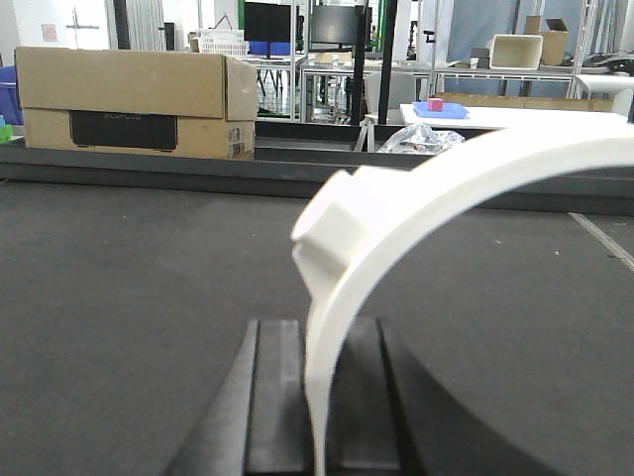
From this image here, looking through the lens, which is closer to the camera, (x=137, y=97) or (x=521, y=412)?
(x=521, y=412)

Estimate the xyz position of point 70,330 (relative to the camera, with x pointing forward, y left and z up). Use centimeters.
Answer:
(58.1, 29.3, -12.7)

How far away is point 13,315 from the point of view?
0.61m

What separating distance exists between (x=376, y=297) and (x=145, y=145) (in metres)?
0.67

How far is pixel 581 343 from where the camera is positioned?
0.59 m

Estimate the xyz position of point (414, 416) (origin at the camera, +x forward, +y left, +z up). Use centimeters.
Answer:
(7.8, -1.5, -3.1)

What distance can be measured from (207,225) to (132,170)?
288mm

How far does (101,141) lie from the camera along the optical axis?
1082mm

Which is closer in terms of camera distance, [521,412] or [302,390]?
[302,390]

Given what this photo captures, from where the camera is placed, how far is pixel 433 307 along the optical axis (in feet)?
2.15

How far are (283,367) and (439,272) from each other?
0.68m

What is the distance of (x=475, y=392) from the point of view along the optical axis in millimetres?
507

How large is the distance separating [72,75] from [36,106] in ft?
0.37

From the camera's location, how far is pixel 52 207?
3.186ft

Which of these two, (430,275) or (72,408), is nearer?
(72,408)

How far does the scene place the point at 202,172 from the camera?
1.05 m

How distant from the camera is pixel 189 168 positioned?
1.05m
